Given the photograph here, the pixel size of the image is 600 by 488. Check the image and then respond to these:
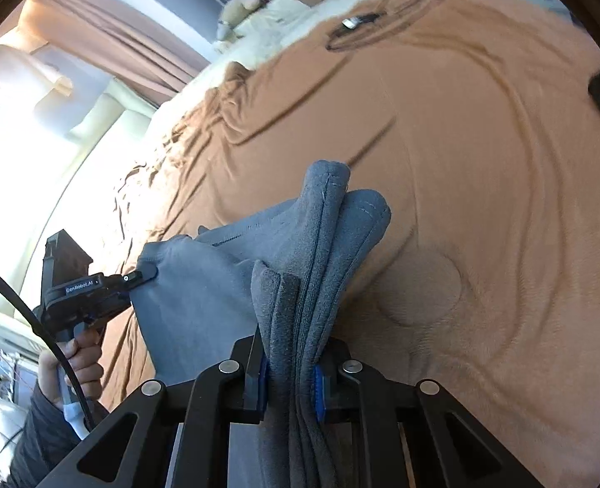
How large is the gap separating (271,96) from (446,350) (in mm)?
473

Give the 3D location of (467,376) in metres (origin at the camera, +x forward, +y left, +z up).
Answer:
(0.110, -0.094, -0.072)

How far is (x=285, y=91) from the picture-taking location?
0.408 meters

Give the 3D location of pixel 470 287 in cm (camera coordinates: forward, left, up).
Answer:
(13.3, -10.3, -2.5)

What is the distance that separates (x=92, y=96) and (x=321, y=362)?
6.270 ft

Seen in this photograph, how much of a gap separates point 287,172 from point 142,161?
851mm

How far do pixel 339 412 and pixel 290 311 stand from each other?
0.126 feet

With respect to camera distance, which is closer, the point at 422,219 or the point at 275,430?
the point at 275,430

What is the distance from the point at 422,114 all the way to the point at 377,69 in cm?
12.4

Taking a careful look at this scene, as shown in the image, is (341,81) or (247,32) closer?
(341,81)

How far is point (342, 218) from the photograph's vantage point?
0.343ft

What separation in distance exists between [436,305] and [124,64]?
72.07 inches

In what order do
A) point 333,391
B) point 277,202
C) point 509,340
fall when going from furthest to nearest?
point 277,202, point 509,340, point 333,391

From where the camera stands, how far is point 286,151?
0.327 meters

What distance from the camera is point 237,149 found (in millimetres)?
421

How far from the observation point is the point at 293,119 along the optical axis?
35.4cm

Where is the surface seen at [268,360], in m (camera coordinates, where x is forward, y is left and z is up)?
(0.084, 0.011, -0.040)

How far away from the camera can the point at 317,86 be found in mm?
351

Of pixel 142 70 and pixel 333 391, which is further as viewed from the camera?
pixel 142 70

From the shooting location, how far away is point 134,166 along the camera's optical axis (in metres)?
0.892

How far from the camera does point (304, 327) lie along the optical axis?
0.088 metres

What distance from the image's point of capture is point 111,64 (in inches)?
38.19

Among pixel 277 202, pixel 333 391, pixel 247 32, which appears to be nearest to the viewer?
pixel 333 391
